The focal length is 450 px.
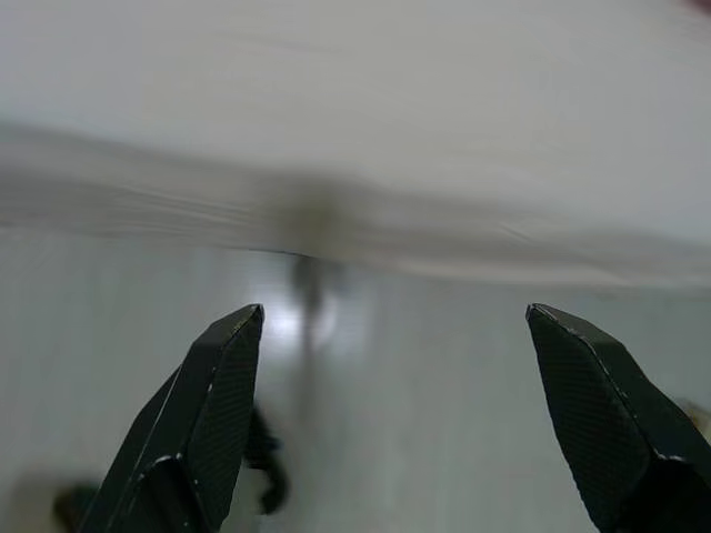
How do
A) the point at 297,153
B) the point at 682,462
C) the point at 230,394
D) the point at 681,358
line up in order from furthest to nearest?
the point at 681,358 > the point at 297,153 > the point at 230,394 > the point at 682,462

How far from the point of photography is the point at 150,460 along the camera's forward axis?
6.5cm

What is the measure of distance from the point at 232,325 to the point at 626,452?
7.5cm

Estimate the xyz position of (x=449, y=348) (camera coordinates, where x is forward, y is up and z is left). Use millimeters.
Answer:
(811, -153, -172)

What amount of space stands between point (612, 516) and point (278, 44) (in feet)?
0.995

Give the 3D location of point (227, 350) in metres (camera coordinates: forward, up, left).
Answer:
(0.086, -0.017, 0.024)

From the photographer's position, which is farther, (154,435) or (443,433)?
(443,433)

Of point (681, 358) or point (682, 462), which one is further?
point (681, 358)

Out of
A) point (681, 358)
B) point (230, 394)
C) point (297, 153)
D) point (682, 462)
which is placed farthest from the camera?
point (681, 358)

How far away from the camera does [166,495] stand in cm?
6.8

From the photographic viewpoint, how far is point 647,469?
66mm

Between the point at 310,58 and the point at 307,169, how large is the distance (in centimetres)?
7.3

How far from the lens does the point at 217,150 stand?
297mm

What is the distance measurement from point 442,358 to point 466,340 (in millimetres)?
52

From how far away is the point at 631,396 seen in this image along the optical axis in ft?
0.239

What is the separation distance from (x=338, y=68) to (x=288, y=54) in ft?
0.111

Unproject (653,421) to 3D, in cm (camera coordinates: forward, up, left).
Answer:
(6.8, -2.4, -4.5)

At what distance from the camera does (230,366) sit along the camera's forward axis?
0.086m

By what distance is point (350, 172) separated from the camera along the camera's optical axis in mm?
313

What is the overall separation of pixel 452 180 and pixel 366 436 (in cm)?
60.1

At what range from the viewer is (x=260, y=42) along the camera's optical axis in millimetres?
295

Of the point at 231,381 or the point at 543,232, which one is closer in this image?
the point at 231,381

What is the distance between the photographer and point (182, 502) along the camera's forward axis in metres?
0.070
